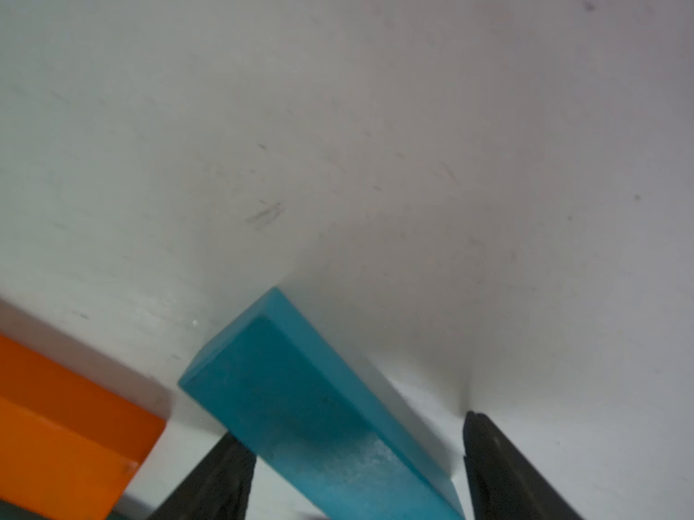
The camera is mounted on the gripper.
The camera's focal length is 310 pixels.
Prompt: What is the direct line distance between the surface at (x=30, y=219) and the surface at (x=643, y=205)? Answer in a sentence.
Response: A straight line from the surface at (x=30, y=219) to the surface at (x=643, y=205) would be 15.5 cm long.

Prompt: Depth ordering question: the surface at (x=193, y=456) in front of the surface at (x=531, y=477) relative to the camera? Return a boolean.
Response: false

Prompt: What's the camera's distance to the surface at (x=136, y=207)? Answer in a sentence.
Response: The camera's distance to the surface at (x=136, y=207) comes out to 7.6 cm.

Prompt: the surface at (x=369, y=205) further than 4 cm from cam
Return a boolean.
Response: true

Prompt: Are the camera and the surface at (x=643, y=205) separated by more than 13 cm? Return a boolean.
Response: false

